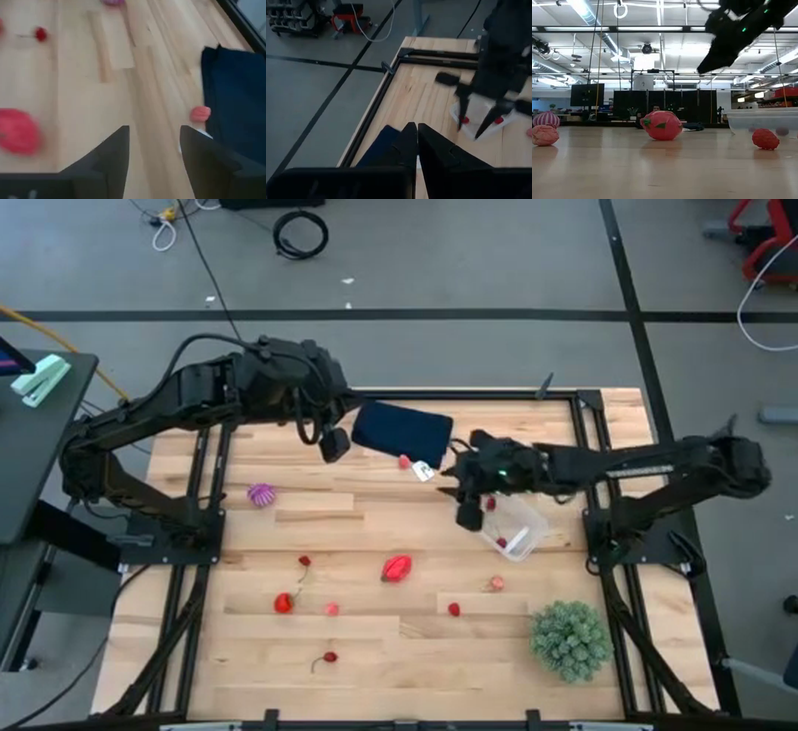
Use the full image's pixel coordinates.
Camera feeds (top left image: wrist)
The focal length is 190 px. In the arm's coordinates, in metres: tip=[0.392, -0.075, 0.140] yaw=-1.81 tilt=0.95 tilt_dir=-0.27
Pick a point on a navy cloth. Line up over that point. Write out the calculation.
Navy cloth: pixel (251, 103)
Where the gripper would land: (142, 181)
Offset right in the image ≈ 0.174 m
Offset up in the image ≈ 0.115 m
Image right, in the arm's axes = (cos(yaw), sin(yaw)) = (cos(-1.81), sin(-1.81)) = (-0.237, -0.972)
Image up, in the arm's axes = (-sin(yaw), cos(yaw)) = (0.972, -0.237)
Move = offset right × image right + offset up × image up = 0.174 × (-0.237, -0.972) + 0.115 × (0.972, -0.237) = (0.071, -0.196) m
New position = tip + move = (0.392, -0.075) + (0.071, -0.196) = (0.463, -0.271) m
Distance to move = √(0.071² + (-0.196)²) = 0.208 m
Lined up before the move (within 0.02 m)? 0.208 ≥ 0.02, so no
